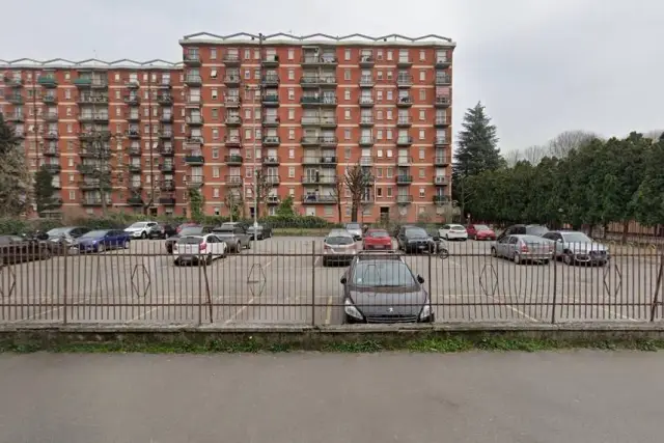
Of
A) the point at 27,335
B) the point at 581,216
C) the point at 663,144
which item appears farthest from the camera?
the point at 581,216

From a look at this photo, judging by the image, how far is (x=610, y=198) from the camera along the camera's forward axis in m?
25.3

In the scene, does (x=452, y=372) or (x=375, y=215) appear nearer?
(x=452, y=372)

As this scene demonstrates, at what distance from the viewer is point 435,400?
441 cm

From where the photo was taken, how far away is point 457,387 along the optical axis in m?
4.72

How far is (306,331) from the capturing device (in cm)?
591

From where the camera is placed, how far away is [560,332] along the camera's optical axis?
6027 mm

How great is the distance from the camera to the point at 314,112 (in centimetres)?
5725

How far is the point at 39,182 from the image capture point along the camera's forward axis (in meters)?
54.7

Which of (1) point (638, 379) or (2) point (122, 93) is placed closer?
(1) point (638, 379)

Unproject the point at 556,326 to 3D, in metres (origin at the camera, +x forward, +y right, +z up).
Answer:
(6.05, 3.59, -1.67)

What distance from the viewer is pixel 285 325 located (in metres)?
6.10

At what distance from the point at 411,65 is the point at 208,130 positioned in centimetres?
3199

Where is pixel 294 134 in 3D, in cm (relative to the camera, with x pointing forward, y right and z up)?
(5731, -573, 1319)

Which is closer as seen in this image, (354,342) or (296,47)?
(354,342)

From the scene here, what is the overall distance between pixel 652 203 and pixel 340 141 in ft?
135

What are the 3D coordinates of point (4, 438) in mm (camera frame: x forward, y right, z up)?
(3709, -3205, -2123)

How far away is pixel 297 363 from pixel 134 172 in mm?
67874

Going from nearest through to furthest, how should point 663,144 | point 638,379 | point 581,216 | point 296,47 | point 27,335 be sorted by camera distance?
point 638,379 → point 27,335 → point 663,144 → point 581,216 → point 296,47

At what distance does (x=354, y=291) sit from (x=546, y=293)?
6.28m

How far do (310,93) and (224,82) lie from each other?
504 inches

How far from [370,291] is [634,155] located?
26.0 metres

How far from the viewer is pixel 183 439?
12.2 ft
